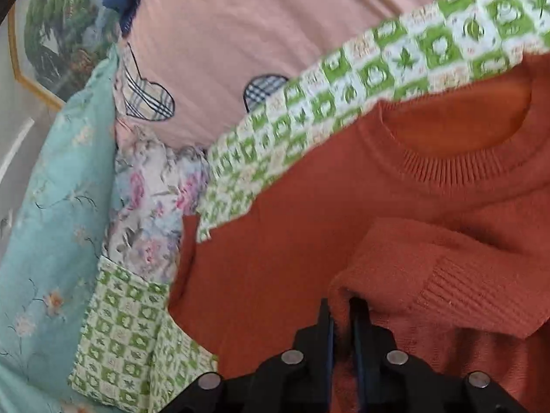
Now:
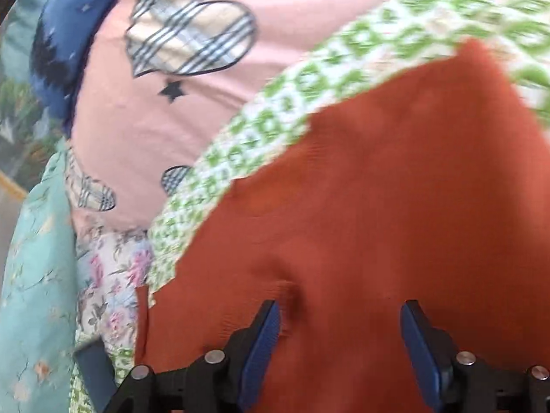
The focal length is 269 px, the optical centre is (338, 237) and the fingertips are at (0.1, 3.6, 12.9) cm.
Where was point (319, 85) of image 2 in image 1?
[520, 24]
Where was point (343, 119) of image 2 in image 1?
out of view
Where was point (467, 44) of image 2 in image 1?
out of view
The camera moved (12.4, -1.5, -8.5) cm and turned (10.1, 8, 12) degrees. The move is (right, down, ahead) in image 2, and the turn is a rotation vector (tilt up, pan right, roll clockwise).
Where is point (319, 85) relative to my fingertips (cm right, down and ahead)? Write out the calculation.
In image 1: (520, 24)
Lens distortion: too large to triangulate
Depth ≈ 27.5 cm
Right of the camera ≈ -2.2 cm
Down from the camera ≈ -17.6 cm
Offset = (right, down, depth) − fingertips = (-2.2, -17.6, 27.5) − (0.1, 3.6, 12.9) = (-2.3, -21.2, 14.6) cm
If I closed now, would that point be between the fingertips? no
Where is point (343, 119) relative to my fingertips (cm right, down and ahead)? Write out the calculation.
In image 1: out of view, so can't triangulate
Depth ≈ 21.1 cm
Right of the camera ≈ 0.4 cm
Down from the camera ≈ -9.9 cm
Offset = (right, down, depth) − fingertips = (0.4, -9.9, 21.1) − (0.1, 3.6, 12.9) = (0.3, -13.5, 8.2) cm
If I closed now, would that point be between the fingertips? no
